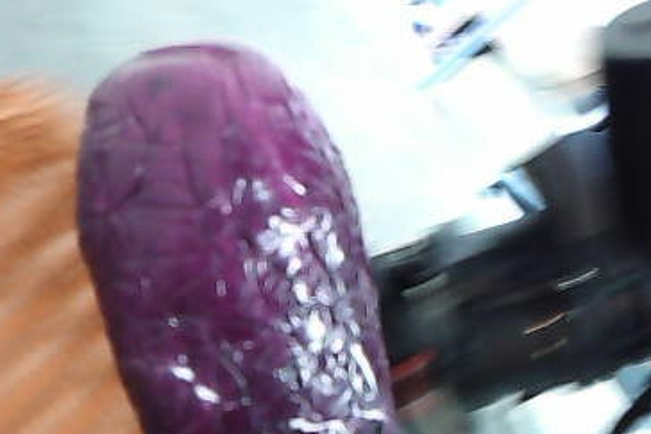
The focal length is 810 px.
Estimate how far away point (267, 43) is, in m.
0.766
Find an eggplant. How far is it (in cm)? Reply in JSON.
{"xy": [236, 334], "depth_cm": 9.3}
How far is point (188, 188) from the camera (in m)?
0.091
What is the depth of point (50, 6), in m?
0.571
